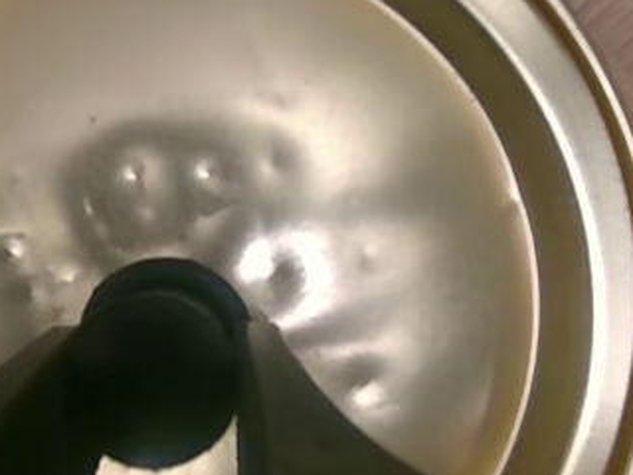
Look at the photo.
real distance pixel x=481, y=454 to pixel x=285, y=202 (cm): 6.1
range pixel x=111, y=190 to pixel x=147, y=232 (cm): 1.1
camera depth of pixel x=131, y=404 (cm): 11.6
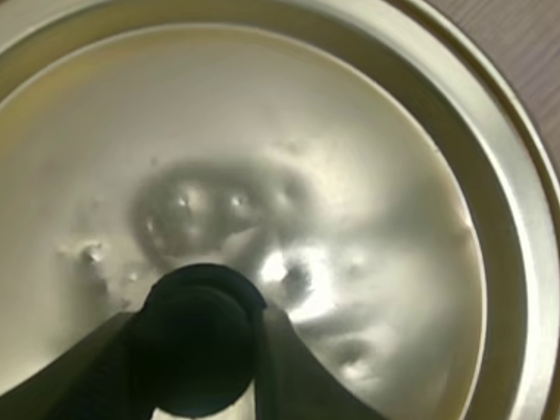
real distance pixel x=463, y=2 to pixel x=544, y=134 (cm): 6.7
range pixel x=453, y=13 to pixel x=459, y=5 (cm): 0.5
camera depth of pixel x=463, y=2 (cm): 24.6
